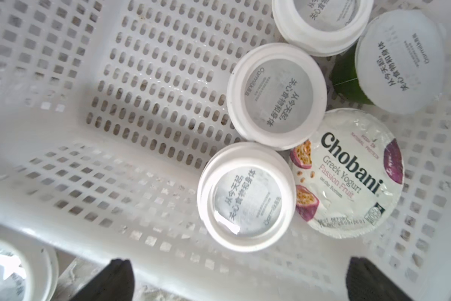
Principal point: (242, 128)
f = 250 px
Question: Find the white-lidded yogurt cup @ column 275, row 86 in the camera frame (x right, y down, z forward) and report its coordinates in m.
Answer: (0.024, -0.028, 0.182)

